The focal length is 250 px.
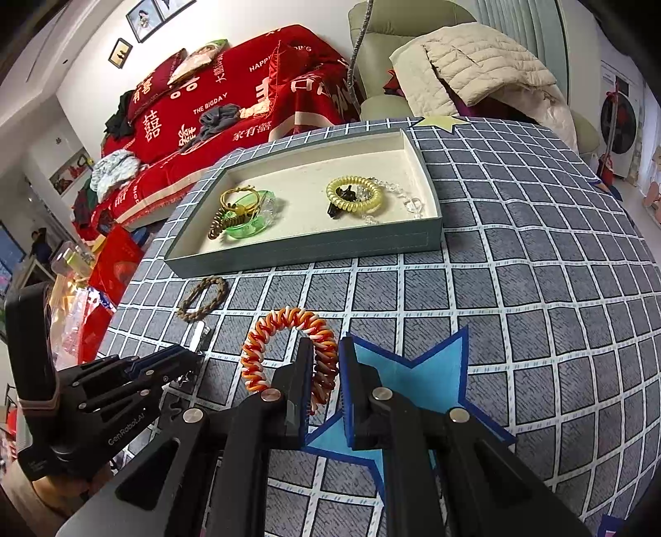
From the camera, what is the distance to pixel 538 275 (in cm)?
15.5

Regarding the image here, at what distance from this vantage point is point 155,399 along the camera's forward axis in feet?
0.407

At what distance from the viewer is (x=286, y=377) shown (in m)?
0.089

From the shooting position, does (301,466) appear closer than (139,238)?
Yes

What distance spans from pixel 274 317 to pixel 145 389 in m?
0.107

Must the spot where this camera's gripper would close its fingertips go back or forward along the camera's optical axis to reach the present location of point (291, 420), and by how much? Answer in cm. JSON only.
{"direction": "back", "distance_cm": 6.1}

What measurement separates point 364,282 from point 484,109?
25.55 inches

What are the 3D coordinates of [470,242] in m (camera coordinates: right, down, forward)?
(0.129, -0.035, 0.195)

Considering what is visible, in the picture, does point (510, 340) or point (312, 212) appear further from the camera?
point (312, 212)

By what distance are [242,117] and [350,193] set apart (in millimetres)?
1379

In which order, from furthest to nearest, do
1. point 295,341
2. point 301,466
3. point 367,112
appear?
1. point 367,112
2. point 295,341
3. point 301,466

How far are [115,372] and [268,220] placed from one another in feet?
0.726

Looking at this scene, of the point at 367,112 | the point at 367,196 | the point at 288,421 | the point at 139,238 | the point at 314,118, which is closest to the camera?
the point at 288,421

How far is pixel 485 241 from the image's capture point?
0.189m

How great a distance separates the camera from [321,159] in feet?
1.145

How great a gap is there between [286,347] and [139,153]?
7.969 feet

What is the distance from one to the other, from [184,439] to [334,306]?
15.4 centimetres

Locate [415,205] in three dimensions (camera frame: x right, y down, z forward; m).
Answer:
(0.091, -0.076, 0.233)

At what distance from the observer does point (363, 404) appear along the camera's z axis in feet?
0.237

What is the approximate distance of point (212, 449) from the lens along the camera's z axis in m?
0.059

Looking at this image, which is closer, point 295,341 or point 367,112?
point 295,341

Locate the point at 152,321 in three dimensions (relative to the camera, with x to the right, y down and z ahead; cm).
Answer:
(-20.3, 4.6, 25.0)

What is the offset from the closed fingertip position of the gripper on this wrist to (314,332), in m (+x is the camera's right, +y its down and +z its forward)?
(-0.006, -0.012, -0.008)

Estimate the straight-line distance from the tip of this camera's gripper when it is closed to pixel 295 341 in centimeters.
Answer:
6.2

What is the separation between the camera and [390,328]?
17.2cm

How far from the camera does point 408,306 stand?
0.585 ft

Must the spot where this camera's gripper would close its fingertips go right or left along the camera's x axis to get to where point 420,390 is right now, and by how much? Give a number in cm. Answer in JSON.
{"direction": "right", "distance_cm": 5.9}
